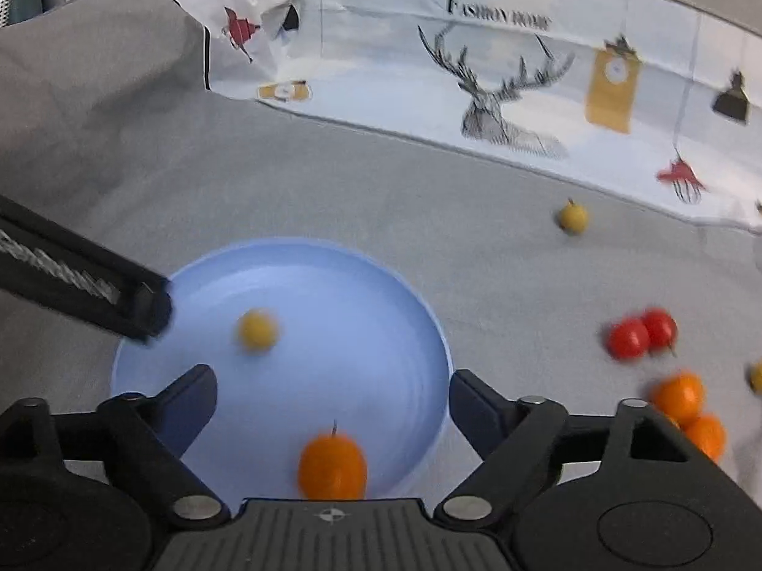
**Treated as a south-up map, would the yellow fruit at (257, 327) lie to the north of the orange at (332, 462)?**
no

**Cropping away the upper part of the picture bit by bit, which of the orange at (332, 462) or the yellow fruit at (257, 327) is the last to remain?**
the orange

